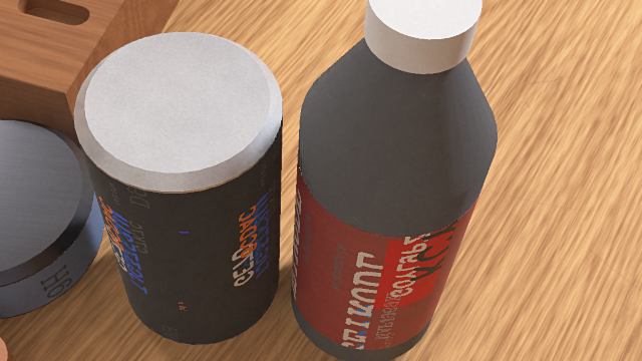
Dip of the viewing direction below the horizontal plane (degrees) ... 55
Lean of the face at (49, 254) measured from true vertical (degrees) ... 45
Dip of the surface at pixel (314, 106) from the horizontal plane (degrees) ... 62
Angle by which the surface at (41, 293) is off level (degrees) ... 90
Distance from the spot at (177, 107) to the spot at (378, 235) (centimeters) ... 7
